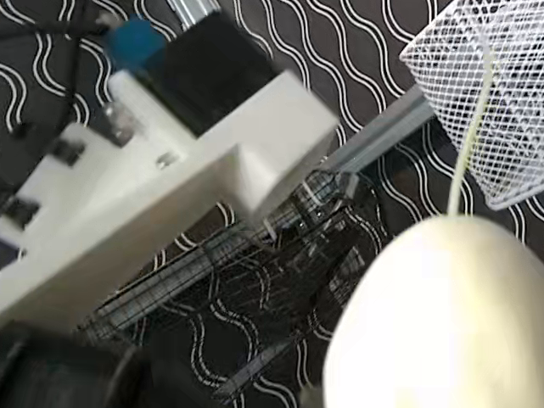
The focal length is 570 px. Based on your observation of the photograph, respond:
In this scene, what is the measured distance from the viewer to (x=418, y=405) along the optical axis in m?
0.08

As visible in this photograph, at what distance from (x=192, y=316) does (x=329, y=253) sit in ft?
0.53

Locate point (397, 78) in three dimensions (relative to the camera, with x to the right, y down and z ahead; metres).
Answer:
(0.120, -0.114, 0.542)

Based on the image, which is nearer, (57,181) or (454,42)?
(57,181)

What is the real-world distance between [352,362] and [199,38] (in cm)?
9.7

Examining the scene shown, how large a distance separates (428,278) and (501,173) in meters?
0.23

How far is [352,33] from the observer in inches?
22.40

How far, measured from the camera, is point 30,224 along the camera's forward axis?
15.5 centimetres

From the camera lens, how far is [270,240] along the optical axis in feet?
2.23

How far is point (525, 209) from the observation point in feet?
1.58

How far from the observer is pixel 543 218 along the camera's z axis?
470mm

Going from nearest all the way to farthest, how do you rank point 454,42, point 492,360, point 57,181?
1. point 492,360
2. point 57,181
3. point 454,42

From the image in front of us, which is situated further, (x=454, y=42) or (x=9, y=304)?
(x=454, y=42)

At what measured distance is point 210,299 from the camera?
0.66 m

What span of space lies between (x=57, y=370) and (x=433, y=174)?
493 millimetres

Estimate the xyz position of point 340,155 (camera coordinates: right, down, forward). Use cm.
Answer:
(7.0, -4.6, 59.1)

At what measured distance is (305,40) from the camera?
24.83 inches

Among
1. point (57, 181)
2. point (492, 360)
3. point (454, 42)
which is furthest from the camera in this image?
point (454, 42)

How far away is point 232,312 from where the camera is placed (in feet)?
2.20

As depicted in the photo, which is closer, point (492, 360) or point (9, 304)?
point (492, 360)

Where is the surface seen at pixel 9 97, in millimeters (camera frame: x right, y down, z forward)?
(-243, -106, 650)

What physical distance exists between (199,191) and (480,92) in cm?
18.6

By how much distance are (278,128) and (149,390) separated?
5.9cm
